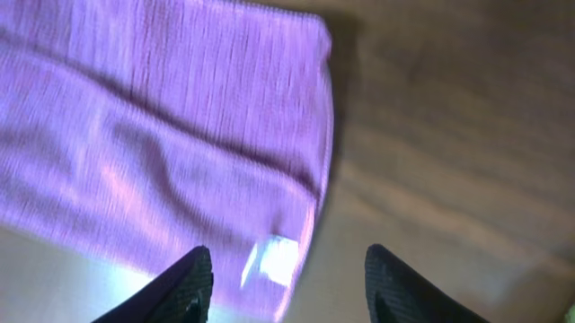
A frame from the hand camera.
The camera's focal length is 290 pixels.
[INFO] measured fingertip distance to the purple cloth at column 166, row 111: 5 in
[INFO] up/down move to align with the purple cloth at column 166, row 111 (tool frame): up by 1 in
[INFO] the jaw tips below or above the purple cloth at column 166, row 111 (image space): below
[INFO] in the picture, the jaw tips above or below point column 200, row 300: above
